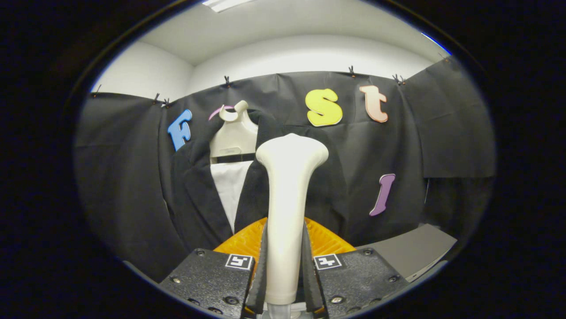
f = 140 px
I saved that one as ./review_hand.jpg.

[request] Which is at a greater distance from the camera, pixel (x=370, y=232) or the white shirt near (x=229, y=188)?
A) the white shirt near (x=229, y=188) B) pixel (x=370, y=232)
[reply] B
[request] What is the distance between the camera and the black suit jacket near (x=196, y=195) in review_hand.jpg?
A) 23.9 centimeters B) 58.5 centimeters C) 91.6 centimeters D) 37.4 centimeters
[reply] A
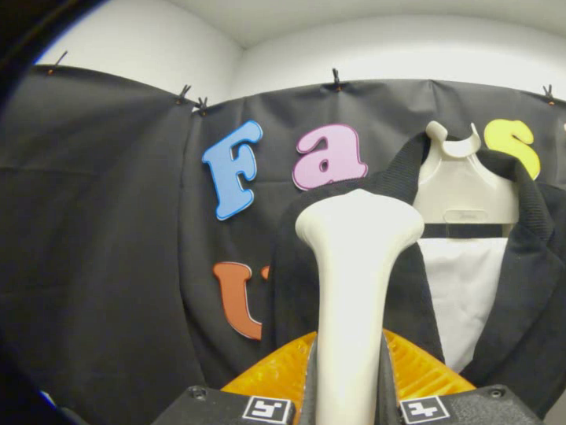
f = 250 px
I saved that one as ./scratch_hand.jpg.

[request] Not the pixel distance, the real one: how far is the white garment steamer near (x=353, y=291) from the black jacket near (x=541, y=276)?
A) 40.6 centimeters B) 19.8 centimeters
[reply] B
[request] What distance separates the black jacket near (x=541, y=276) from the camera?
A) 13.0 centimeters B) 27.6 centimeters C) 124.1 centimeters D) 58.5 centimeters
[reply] A
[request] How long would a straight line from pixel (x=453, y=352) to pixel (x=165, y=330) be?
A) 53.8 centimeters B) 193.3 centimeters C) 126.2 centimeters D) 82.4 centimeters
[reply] D
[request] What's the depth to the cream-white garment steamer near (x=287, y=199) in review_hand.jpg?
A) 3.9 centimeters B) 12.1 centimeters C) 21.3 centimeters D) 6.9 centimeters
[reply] B
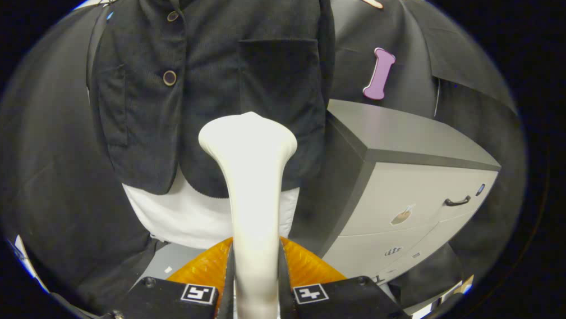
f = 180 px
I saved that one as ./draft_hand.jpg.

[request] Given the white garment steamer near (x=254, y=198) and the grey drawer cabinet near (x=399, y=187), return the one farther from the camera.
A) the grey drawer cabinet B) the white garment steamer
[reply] A
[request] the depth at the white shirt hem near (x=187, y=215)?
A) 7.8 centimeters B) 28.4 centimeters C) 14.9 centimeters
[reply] B
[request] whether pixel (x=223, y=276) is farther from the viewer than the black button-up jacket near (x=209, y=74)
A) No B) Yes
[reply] A
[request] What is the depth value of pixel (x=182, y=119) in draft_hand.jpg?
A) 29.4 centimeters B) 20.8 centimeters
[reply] B
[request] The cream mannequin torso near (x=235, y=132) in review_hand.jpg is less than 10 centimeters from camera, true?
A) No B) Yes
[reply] A
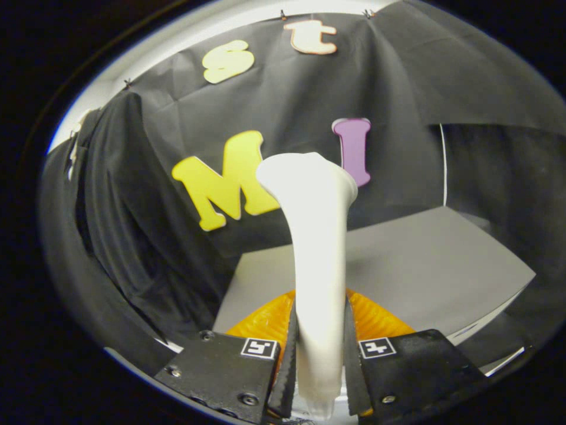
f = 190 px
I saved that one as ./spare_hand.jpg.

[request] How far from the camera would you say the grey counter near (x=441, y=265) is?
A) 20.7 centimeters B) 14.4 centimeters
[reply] A
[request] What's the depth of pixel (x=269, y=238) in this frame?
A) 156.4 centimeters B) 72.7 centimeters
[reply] B
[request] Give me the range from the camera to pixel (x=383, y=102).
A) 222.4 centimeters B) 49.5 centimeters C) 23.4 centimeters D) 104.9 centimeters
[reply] B
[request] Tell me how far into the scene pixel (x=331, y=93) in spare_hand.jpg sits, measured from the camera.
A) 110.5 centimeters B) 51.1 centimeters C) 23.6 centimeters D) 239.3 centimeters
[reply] B
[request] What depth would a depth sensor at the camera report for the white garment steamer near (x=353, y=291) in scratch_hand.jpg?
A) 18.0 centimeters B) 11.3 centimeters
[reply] B
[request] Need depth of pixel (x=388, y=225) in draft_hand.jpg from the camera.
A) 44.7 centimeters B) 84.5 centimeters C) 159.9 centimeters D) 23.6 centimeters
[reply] D
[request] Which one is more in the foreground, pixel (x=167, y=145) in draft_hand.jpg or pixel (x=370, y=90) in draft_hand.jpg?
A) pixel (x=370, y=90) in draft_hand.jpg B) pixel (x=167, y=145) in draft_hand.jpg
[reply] B
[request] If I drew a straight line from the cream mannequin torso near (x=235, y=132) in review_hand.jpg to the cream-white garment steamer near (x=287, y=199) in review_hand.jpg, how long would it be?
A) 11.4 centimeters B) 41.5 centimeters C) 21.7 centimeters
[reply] C
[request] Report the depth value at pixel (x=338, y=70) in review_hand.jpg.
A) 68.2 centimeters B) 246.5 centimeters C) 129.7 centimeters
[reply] A
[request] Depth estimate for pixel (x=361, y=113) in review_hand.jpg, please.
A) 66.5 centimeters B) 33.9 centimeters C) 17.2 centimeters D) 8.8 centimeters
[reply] A
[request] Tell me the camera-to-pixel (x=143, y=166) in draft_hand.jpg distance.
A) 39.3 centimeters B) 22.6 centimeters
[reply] B
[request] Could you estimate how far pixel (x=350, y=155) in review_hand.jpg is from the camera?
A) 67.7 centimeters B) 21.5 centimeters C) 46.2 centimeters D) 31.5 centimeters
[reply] A
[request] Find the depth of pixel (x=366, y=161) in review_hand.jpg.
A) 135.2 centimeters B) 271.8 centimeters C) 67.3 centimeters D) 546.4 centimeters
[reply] C
